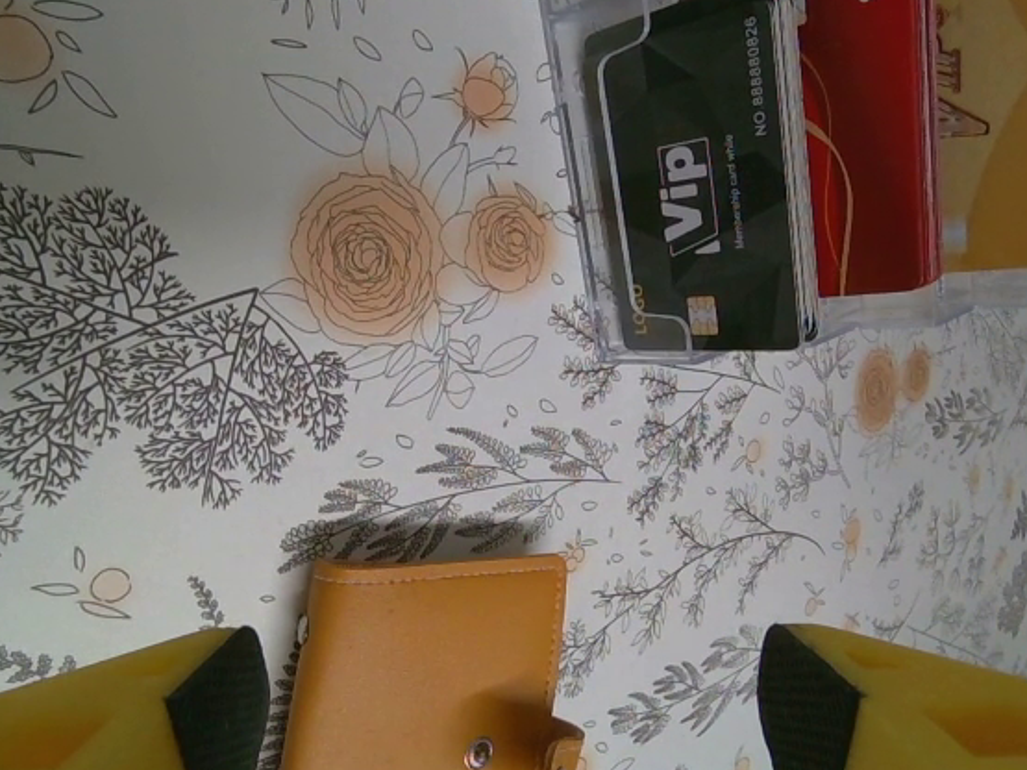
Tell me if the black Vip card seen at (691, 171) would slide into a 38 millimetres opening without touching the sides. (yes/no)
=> No.
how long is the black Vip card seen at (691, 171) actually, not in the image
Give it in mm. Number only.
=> 90
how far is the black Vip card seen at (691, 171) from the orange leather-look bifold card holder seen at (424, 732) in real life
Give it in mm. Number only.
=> 160
